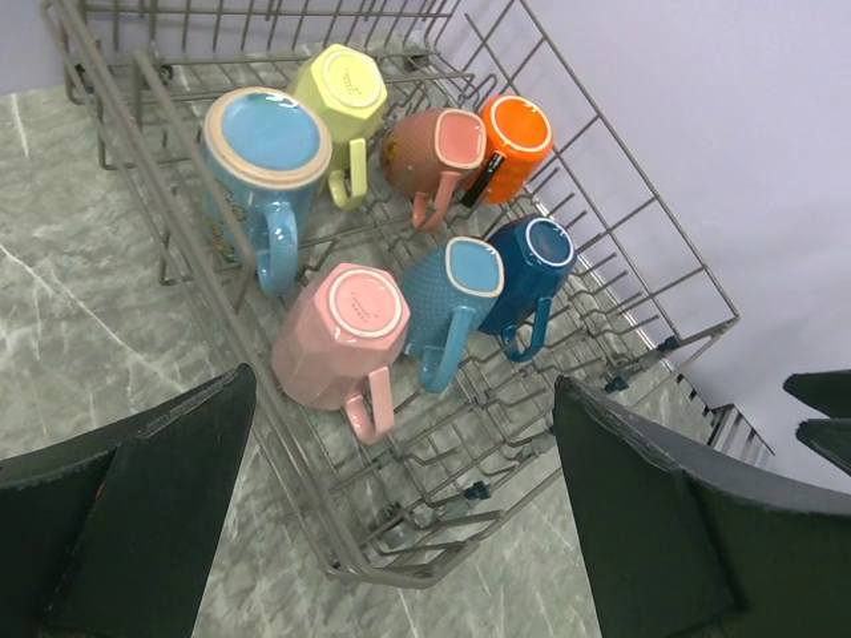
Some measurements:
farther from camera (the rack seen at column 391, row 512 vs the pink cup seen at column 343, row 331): The rack.
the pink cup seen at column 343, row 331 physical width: 8.6 cm.
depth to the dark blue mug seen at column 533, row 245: 43.1 cm.
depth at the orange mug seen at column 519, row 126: 53.9 cm.
